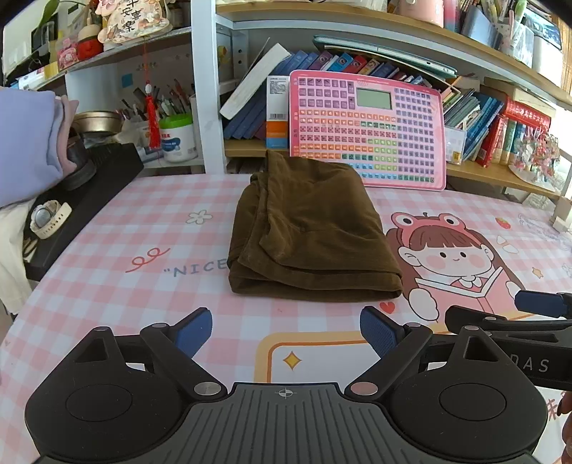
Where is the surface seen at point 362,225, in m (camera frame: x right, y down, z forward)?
(0.078, -0.021, 0.267)

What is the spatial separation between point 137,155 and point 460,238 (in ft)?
2.13

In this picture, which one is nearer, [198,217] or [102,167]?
[198,217]

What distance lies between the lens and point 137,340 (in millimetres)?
82

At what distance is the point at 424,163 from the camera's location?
44.8 centimetres

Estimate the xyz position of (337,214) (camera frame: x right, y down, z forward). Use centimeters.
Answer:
(5.6, -3.6, 29.2)

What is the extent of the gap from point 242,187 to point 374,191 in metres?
0.23

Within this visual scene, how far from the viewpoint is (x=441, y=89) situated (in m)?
0.43

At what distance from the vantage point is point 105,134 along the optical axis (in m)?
0.48

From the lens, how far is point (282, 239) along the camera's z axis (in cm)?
25.4

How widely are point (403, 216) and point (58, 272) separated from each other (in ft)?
1.71

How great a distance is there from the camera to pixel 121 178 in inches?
17.96

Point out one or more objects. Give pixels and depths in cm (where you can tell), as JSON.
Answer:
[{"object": "pink keyboard toy", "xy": [368, 129], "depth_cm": 43.1}, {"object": "black box", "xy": [89, 193], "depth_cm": 37.1}, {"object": "brown garment", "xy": [311, 232], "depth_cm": 27.3}, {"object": "bookshelf", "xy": [500, 175], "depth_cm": 48.9}, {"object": "watch", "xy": [48, 218]}, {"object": "pink checked worktop", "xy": [107, 228], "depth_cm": 35.5}]

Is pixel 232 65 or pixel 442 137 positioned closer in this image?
pixel 442 137

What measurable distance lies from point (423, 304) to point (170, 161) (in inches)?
21.97

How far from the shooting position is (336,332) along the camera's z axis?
0.23m

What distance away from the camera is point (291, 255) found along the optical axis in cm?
25.3

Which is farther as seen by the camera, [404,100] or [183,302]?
[404,100]
